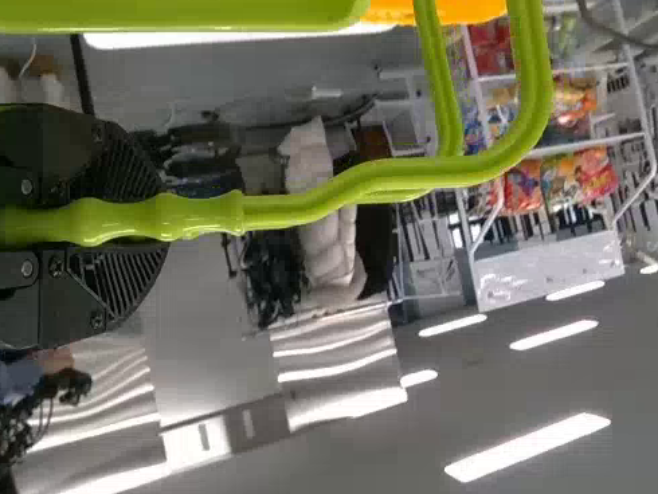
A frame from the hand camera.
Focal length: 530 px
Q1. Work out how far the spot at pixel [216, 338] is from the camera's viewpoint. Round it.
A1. roughly 14 ft

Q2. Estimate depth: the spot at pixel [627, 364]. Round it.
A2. roughly 16 ft

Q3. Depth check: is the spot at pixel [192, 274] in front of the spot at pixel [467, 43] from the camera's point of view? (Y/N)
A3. N

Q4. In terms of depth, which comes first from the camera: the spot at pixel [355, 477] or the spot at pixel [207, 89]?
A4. the spot at pixel [207, 89]

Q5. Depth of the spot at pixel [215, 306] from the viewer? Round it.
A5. roughly 14 ft

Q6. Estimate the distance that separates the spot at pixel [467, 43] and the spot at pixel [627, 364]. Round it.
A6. roughly 14 ft

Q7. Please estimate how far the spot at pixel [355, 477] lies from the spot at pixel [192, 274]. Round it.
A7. roughly 7 ft

